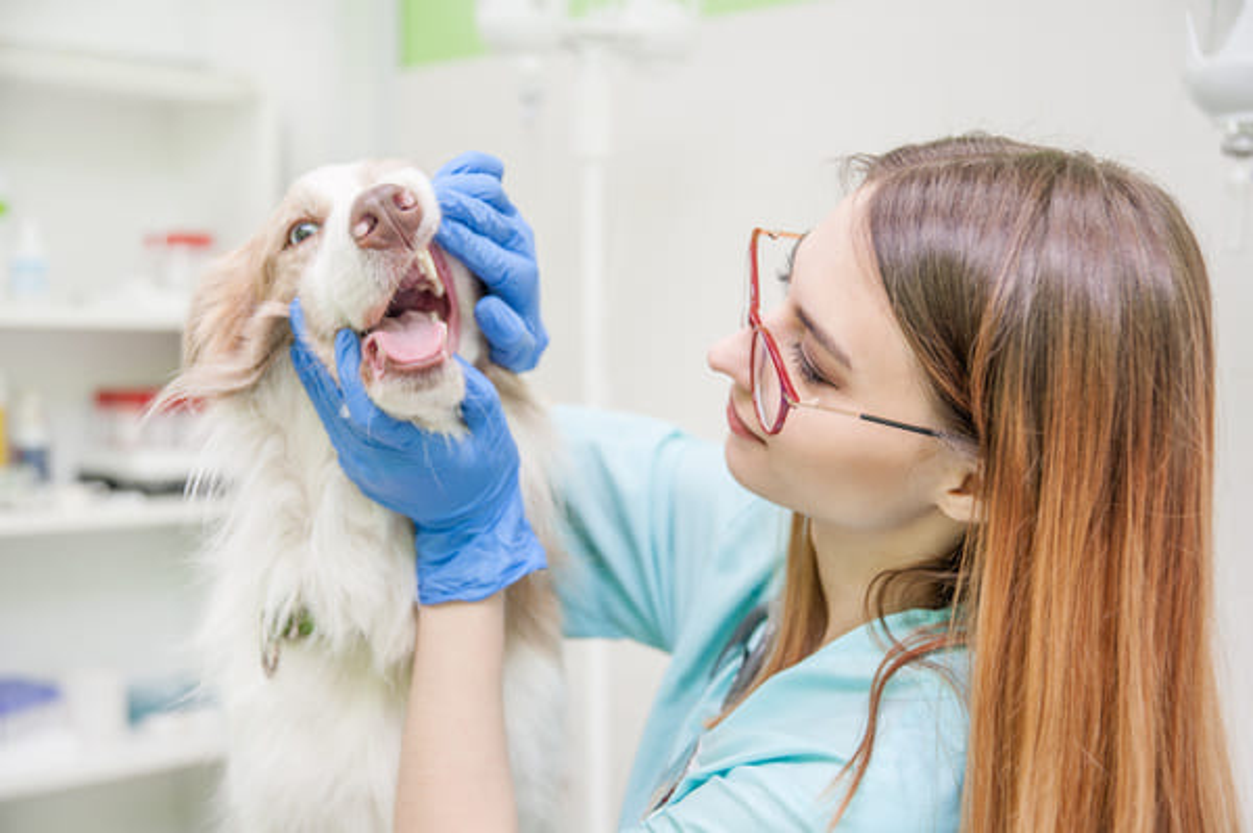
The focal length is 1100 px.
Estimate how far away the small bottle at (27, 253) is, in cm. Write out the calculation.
Endpoints: (30, 217), (29, 299)
Physical size ≈ 14.4 cm
Size in pixels = √((30 - 29)² + (299 - 217)²) = 82 px
Distance = focal length × physical size / size in pixels = 1100 × 14.4 / 82 = 193.2 cm
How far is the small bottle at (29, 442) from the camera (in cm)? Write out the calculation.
Endpoints: (32, 391), (39, 481)
Physical size ≈ 16.6 cm
Size in pixels = √((39 - 32)² + (481 - 391)²) = 90 px
Distance = focal length × physical size / size in pixels = 1100 × 16.6 / 90 = 202.9 cm
